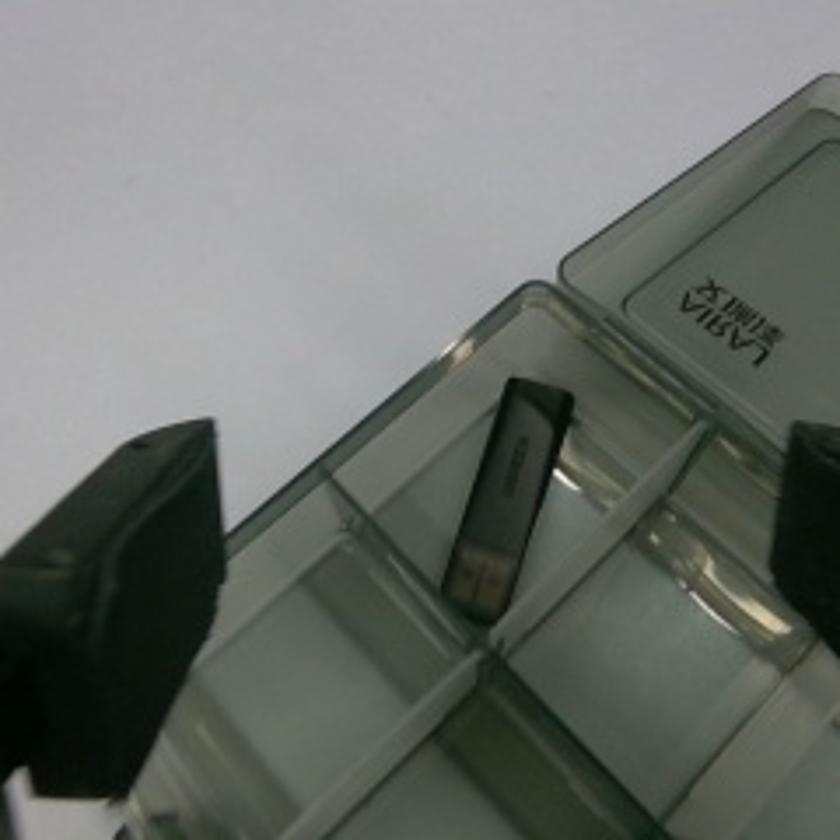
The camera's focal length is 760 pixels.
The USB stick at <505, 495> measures 1.6 centimetres across.
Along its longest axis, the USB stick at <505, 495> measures 6.1 centimetres.
